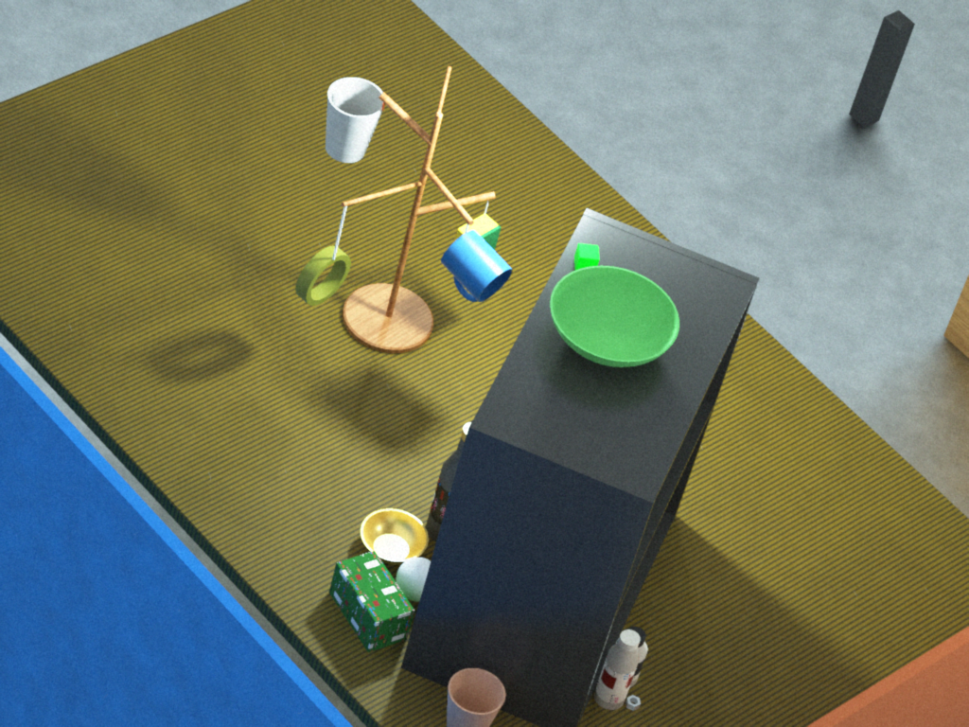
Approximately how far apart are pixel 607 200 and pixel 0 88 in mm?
1485

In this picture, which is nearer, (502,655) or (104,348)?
(502,655)

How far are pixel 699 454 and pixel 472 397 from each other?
1.228 feet

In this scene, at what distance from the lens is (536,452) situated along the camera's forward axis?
4.941 m

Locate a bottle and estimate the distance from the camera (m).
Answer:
[618,671], 5.289 m

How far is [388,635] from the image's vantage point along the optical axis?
533.2 centimetres

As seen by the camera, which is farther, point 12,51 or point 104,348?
point 12,51

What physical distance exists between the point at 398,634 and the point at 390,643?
0.75 inches

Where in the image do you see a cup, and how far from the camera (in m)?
[473, 699], 5.283 m

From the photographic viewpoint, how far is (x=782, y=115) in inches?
291.79

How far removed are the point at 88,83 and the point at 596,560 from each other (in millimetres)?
1518

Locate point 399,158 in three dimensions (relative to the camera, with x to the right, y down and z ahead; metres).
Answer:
(-0.143, -0.347, 6.088)

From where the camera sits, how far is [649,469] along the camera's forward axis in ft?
16.277

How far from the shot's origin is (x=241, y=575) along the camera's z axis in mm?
5394

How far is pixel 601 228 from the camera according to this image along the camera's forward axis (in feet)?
17.308

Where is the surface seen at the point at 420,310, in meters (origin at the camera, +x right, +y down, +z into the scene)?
(-0.103, -0.087, 5.830)

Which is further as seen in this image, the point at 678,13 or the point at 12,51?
the point at 678,13

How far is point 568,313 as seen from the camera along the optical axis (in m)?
5.122

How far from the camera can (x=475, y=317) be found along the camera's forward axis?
5863 mm
